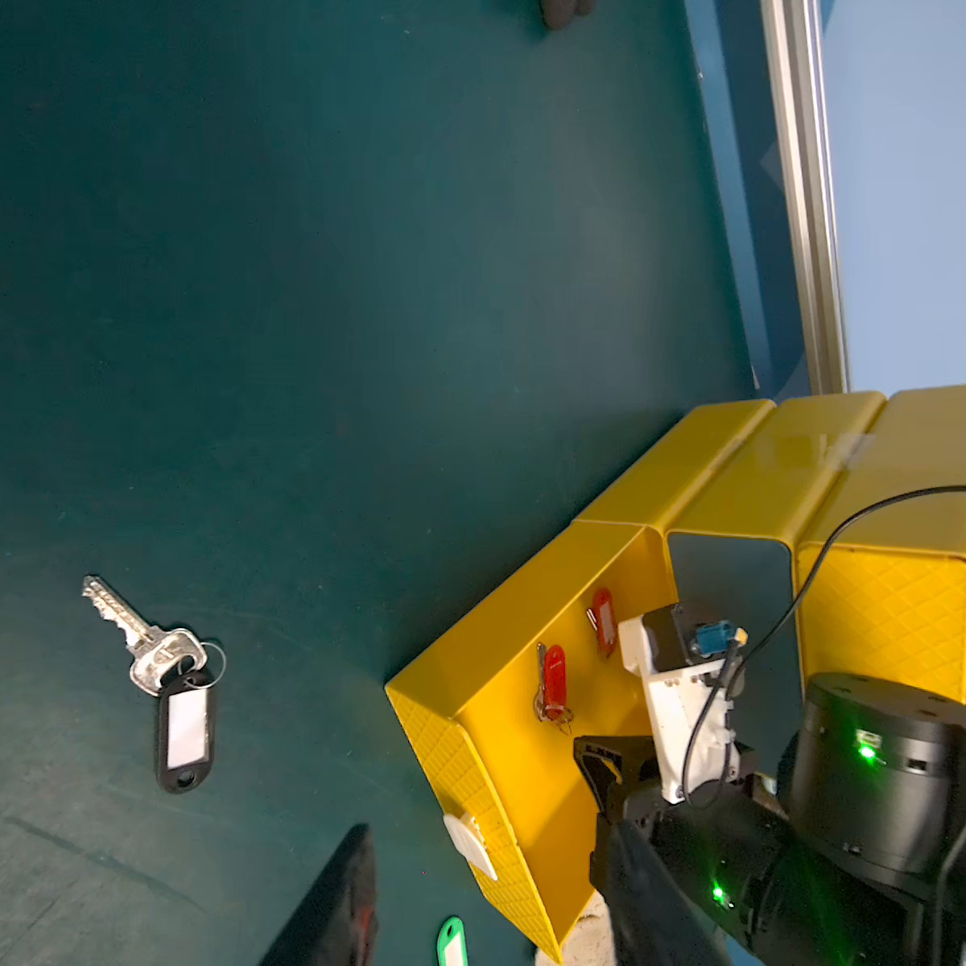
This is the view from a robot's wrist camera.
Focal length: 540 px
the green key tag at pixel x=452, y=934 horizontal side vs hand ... left
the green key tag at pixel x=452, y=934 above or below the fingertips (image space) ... below
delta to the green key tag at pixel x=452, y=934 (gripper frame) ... 2.7 cm to the left, 28.1 cm down, 12.6 cm forward
